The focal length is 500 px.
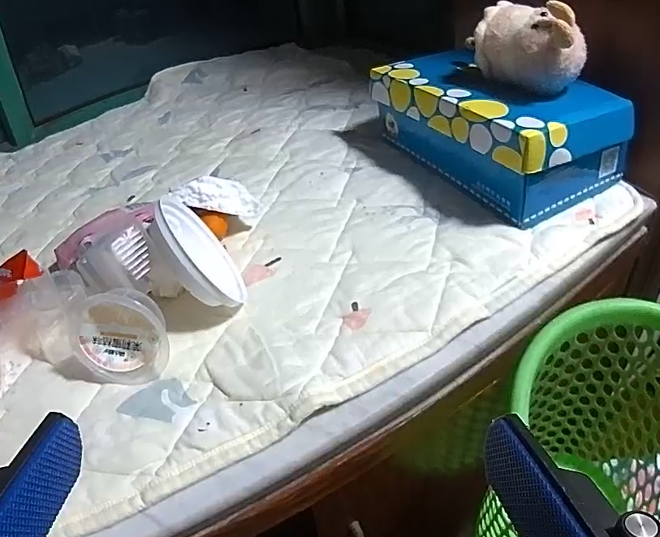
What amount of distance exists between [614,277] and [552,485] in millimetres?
436

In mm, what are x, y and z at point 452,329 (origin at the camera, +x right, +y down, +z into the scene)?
(81, 40, 321)

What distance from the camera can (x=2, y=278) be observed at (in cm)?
34.4

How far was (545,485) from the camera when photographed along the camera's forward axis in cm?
8.3

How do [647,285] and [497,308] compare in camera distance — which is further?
[647,285]

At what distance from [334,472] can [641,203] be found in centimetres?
36.2

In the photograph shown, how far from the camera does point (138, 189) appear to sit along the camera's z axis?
52.5 cm

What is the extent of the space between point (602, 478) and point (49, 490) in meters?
0.60

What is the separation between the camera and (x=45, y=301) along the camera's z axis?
309mm

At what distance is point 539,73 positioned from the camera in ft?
1.20

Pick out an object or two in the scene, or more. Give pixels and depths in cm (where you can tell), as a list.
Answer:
- green mesh bin (644, 403)
- white lid (198, 253): 32.1 cm
- blue tissue box (506, 131): 34.9 cm
- plush toy (531, 37): 35.3 cm

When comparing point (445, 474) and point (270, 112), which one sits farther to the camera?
point (270, 112)

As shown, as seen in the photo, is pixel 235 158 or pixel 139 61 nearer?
pixel 235 158

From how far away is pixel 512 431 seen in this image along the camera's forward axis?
0.10 metres

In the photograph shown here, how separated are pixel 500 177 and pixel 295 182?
20.2 cm

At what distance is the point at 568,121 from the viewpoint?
1.143 ft

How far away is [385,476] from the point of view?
13.83 inches

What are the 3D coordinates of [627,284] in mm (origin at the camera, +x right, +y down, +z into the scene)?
(334, 16, 490)
